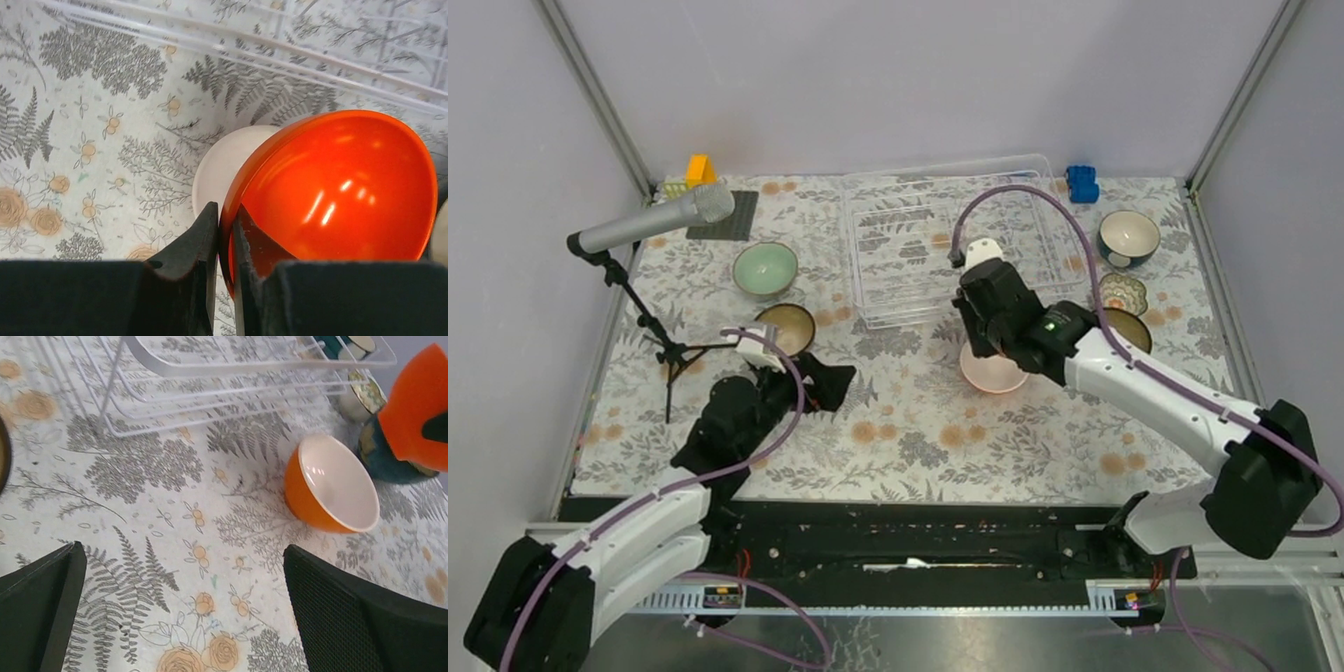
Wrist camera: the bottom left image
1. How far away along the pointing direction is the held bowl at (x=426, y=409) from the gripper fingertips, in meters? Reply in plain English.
The fingertips would draw level with the held bowl at (x=426, y=409) after a forward move of 0.141 m.
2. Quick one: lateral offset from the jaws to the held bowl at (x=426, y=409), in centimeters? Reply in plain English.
Lining my fingers up with the held bowl at (x=426, y=409) takes a sideways move of 18.5 cm right.
